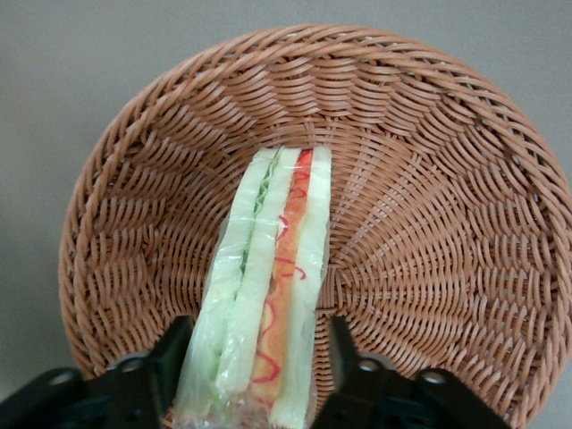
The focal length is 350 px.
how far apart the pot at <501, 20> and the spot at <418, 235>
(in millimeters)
not found
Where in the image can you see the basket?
<429, 179>
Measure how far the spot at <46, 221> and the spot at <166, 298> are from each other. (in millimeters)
106
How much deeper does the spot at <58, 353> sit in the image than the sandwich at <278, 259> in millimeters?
115
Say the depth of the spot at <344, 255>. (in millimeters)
232
